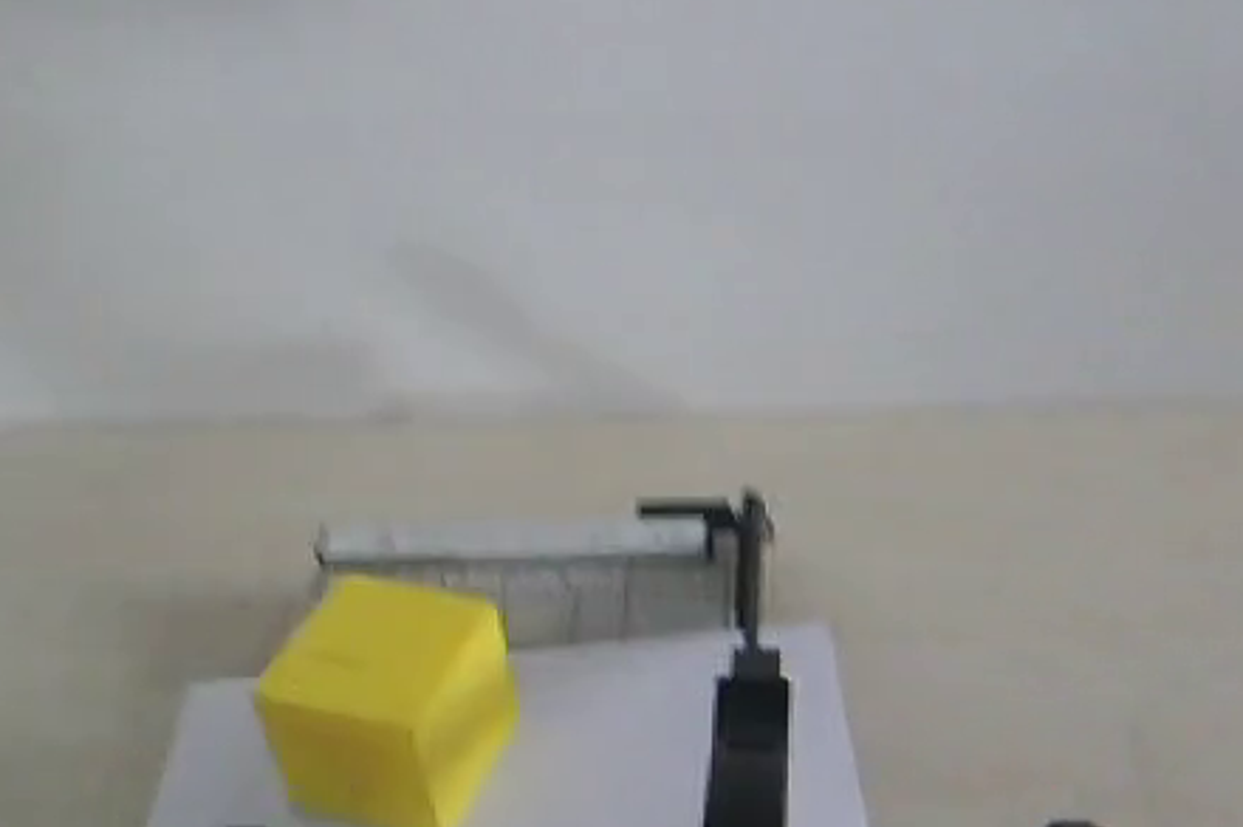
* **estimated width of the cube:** 93 millimeters.
